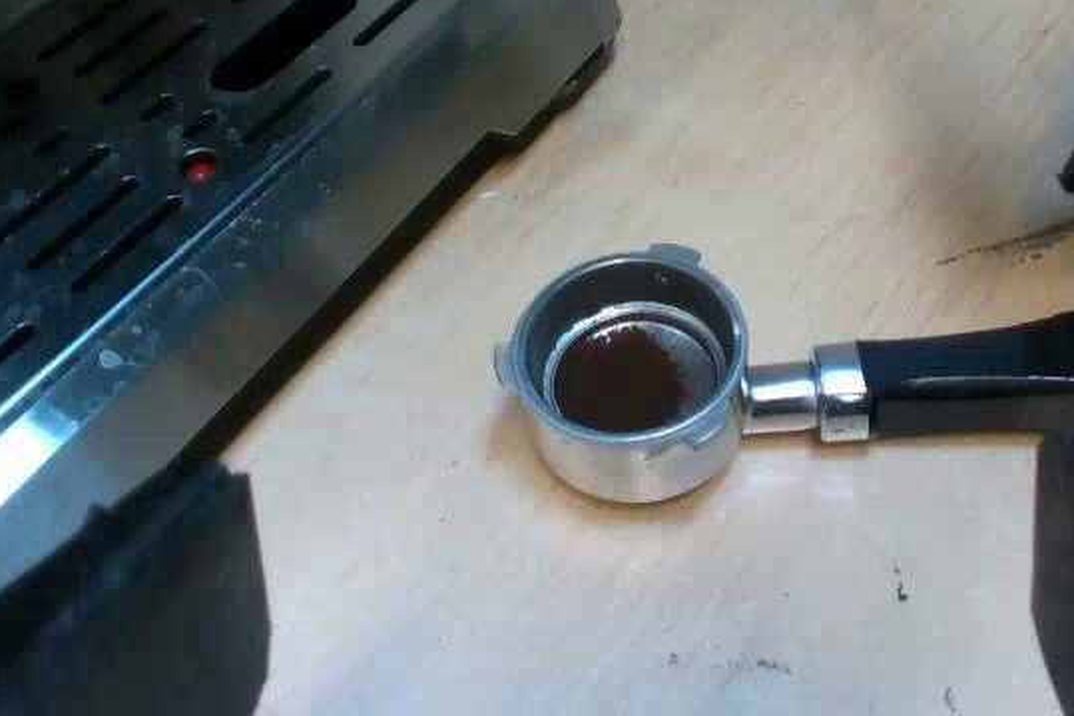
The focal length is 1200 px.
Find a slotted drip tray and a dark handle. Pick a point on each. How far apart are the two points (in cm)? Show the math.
Slotted drip tray: pixel (202, 136), depth ~ 33.2 cm
Dark handle: pixel (1069, 371), depth ~ 30.6 cm
Difference across the image ~ 23.6 cm
Depth difference = 33.2 - 30.6 = 2.6 cm
Distance = sqrt(difference across the image**2 + depth difference**2) = sqrt(23.6**2 + 2.6**2) = 23.7 cm
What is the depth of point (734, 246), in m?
0.377
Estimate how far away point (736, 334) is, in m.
0.298
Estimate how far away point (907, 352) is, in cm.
31.6
